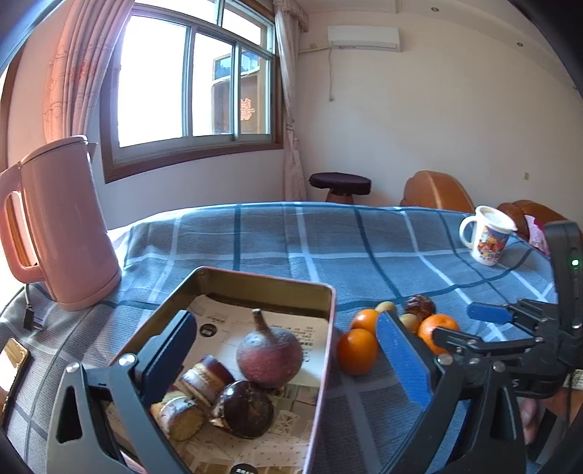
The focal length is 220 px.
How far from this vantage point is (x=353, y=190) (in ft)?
6.243

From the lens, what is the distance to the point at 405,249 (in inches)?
13.85

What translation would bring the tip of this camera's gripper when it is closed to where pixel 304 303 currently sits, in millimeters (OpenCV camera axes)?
(20, 18, 84)

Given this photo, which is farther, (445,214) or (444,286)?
(445,214)

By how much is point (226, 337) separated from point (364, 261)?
22.9 cm

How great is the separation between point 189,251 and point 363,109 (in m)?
2.407

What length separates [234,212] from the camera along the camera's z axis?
367 mm

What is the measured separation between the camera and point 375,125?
6.434ft

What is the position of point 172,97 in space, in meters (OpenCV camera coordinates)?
(-0.690, -0.929, 1.002)

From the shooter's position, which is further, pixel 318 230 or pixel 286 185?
pixel 286 185

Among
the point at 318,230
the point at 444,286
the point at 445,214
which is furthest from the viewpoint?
the point at 445,214

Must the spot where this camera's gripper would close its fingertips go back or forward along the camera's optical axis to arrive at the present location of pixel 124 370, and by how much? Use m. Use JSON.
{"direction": "back", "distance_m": 0.075}

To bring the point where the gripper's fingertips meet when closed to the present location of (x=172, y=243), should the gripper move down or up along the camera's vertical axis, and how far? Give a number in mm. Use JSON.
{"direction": "up", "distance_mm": 45}

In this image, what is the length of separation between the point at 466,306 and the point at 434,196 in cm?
115.6

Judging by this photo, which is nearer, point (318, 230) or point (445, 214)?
point (318, 230)

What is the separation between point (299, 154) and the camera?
2.420m

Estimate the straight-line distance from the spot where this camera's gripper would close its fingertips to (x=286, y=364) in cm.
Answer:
3.9

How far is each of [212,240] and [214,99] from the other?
5.055 ft

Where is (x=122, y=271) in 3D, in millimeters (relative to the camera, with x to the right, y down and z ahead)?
(-272, 37, 299)

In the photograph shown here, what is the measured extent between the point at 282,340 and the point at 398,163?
2451 millimetres

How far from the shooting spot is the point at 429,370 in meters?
0.061

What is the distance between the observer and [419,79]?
1.491m

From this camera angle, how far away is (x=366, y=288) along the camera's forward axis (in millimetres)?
271

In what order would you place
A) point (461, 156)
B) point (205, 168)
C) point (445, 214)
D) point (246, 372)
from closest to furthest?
1. point (246, 372)
2. point (445, 214)
3. point (205, 168)
4. point (461, 156)

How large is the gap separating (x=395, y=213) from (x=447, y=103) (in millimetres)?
2338

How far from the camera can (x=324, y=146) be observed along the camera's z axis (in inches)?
90.04

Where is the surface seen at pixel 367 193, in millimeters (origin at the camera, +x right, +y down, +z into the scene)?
(770, -527, 1937)
